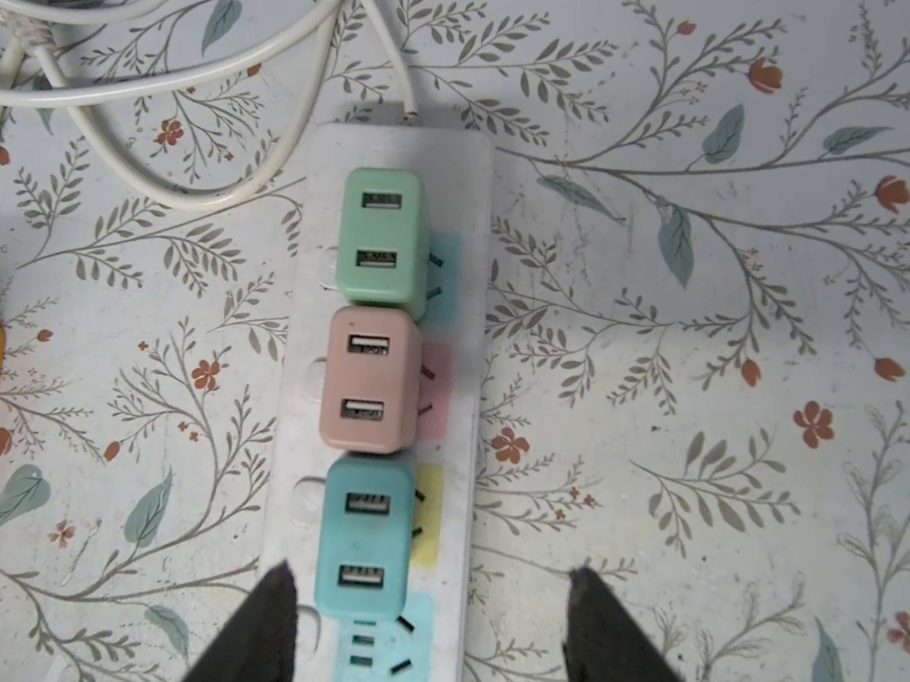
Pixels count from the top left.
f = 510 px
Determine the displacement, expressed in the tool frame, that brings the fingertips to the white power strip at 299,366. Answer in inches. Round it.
left 2 inches, down 1 inch and forward 4 inches

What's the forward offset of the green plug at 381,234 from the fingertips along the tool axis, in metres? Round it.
0.09 metres

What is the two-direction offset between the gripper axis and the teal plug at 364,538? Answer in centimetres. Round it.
left 2 centimetres, down 3 centimetres

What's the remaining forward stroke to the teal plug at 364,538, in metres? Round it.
0.04 metres

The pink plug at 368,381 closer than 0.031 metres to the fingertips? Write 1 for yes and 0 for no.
0

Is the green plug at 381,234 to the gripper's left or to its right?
left

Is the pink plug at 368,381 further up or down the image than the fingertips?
up

